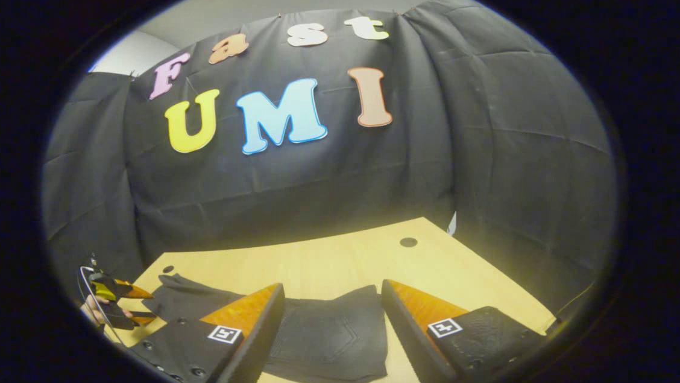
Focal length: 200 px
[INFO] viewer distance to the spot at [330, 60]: 0.642 m
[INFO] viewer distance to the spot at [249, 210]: 0.721 m
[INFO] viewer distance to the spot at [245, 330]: 0.065 m
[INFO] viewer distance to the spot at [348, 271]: 0.448 m
